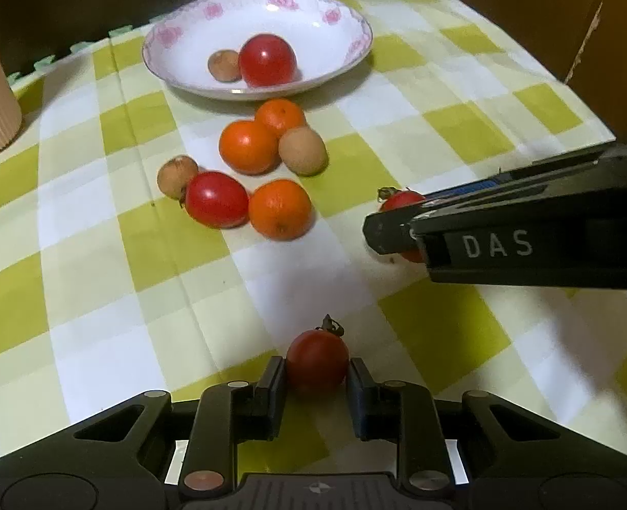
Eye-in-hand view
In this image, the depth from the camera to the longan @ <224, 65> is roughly 243 mm.
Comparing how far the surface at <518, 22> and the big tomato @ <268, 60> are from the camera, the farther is the surface at <518, 22>.
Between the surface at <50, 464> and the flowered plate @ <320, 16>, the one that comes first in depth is the surface at <50, 464>.
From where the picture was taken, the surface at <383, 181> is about 231 mm away.
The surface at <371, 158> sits 240 mm from the camera.
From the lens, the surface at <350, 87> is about 275 mm away.
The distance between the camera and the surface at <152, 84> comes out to 270 mm.
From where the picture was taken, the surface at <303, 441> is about 152 mm away.
